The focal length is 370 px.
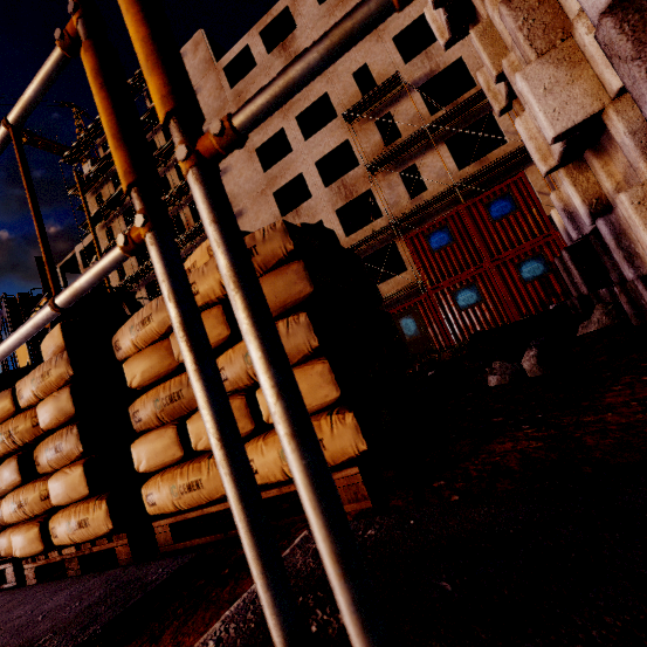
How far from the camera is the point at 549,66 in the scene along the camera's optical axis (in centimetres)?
178

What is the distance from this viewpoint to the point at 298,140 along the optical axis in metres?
27.5

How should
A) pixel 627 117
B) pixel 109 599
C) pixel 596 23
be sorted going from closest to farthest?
pixel 596 23 < pixel 109 599 < pixel 627 117

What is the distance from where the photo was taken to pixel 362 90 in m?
28.4

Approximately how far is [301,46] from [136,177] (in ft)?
109

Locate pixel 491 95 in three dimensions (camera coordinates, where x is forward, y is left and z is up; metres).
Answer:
(2.88, -1.28, 1.74)

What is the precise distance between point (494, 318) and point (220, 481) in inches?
584

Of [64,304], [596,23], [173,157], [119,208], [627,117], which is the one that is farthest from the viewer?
[119,208]

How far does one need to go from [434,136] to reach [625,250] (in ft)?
79.4

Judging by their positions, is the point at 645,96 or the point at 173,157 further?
the point at 173,157

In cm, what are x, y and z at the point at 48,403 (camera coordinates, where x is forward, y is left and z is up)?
(198, 148, -43)

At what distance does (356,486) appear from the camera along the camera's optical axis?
1.33 metres

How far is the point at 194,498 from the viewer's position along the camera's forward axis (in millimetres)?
1666

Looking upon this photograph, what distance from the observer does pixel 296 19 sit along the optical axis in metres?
27.4

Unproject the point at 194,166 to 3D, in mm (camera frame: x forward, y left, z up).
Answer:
(566, 197, 240)

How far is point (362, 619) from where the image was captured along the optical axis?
46 cm

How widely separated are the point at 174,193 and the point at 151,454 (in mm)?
34126

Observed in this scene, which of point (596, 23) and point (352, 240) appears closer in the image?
point (596, 23)

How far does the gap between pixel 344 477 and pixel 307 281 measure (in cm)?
74

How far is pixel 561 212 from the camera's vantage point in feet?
8.82

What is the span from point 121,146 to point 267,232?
0.84 metres

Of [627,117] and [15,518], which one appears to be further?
[15,518]

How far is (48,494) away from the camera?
204 cm
